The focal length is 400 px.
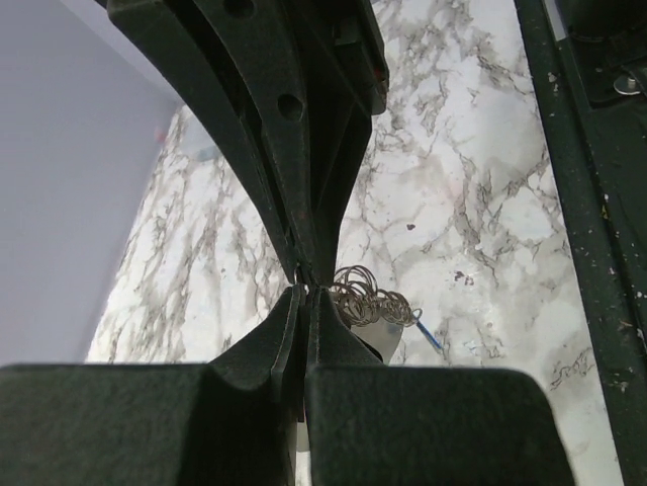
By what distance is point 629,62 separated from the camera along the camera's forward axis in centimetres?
36.4

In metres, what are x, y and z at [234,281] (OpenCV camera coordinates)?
(-0.125, 0.046, 0.532)

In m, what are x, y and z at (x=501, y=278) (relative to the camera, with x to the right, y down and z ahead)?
(0.153, 0.027, 0.346)

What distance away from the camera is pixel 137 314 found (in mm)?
621

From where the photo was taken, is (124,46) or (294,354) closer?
(294,354)

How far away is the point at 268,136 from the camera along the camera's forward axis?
0.14 metres

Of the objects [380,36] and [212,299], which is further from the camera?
[212,299]

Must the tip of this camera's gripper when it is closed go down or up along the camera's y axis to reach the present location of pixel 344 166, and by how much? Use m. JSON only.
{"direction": "up", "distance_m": 0.055}

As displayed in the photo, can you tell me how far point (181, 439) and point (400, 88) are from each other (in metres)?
0.56

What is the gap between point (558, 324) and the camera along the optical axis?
307 mm

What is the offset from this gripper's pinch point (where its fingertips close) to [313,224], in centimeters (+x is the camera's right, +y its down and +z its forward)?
(0.2, -2.8, 0.7)

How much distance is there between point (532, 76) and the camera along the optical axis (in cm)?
42.7

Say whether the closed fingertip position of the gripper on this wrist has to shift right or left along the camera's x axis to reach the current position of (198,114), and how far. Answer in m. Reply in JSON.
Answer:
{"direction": "left", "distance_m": 0.037}

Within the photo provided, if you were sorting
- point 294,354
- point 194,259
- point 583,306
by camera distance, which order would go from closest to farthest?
point 294,354 → point 583,306 → point 194,259

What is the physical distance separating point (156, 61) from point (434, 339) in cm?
31.0

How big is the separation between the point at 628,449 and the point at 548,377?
0.06 meters

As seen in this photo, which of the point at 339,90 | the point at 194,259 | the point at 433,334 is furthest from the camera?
the point at 194,259

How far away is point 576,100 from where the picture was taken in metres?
0.39

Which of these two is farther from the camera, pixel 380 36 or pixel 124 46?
pixel 124 46

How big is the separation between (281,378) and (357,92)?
0.415ft

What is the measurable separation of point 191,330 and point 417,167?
1.182ft

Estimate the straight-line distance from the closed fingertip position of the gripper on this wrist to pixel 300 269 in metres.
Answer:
0.02

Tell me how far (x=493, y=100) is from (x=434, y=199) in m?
0.13

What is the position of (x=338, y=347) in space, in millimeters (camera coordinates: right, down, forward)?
(3, 22, 89)

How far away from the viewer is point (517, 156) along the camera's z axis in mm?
390

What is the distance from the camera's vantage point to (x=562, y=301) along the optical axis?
31.3 centimetres

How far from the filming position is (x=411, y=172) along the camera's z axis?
1.484 ft
